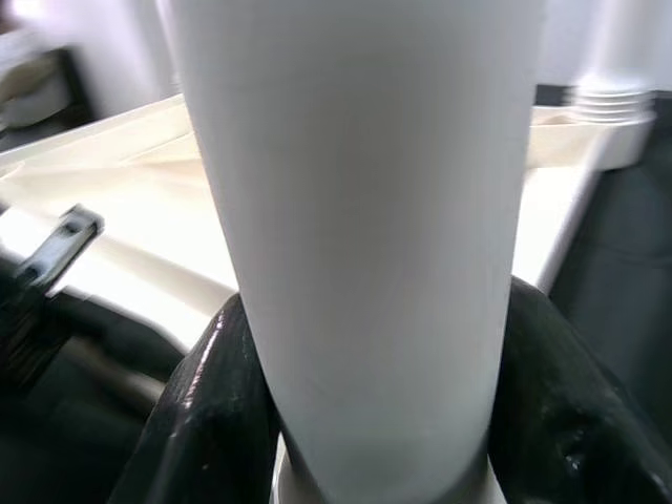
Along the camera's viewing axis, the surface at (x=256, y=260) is 0.053 m out.
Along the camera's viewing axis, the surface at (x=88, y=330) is 0.170 m out.
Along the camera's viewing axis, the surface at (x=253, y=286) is 0.054 m out.
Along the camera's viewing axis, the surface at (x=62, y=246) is 0.162 m out.
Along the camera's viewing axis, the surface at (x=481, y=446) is 0.063 m out.
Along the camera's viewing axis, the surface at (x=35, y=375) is 0.164 m out.
